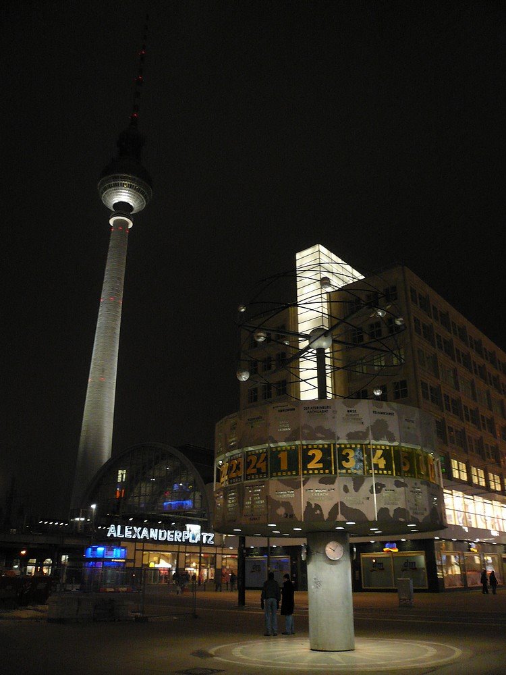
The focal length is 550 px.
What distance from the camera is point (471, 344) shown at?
71.5m

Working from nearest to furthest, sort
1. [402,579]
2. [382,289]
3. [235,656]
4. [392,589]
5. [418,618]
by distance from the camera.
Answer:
[235,656] < [418,618] < [402,579] < [392,589] < [382,289]

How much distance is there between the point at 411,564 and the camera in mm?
50656

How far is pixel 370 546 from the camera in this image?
5397 centimetres

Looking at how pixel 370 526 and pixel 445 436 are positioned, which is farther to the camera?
pixel 445 436

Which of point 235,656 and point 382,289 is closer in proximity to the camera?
point 235,656

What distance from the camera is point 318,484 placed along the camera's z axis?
52.4 feet

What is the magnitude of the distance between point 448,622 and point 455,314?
5123 cm

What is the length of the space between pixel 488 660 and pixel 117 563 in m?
55.3

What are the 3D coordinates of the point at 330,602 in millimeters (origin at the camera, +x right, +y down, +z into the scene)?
(2304, 7829, 16219)

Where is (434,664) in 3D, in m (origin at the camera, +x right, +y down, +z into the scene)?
(4.32, 7.77, 13.05)

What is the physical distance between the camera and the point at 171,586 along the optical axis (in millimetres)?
42969

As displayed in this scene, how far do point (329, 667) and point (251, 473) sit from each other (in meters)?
5.75

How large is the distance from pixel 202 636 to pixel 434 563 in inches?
1405

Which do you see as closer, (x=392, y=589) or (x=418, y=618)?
(x=418, y=618)

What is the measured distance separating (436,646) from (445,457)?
4203 cm

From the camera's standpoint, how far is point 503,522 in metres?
64.1

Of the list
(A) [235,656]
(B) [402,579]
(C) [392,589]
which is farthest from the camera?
(C) [392,589]

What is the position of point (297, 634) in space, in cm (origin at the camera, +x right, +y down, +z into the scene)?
(161, 1081, 2000)

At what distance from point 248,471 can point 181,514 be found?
64.5 m

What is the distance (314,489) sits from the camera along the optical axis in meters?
15.9

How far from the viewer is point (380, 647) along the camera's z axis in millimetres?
16125

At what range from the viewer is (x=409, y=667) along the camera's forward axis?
1277 cm
